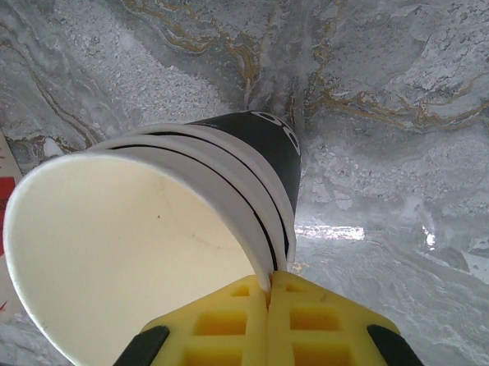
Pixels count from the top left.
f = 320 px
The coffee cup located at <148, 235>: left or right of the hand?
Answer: My answer: left.
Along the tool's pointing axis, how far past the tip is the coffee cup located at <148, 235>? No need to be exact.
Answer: The coffee cup located at <148, 235> is 0.05m ahead.
